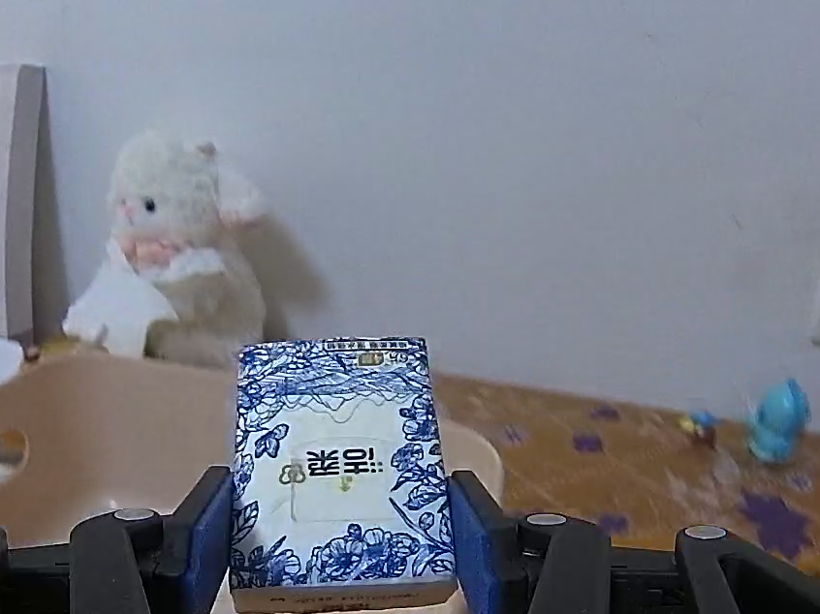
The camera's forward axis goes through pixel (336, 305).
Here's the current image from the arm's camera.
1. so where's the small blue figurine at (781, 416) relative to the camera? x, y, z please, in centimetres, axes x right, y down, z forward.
[36.5, 7.9, 51.6]
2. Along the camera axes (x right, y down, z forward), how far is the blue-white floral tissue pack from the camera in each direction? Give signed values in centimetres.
[0.0, 2.8, 13.6]
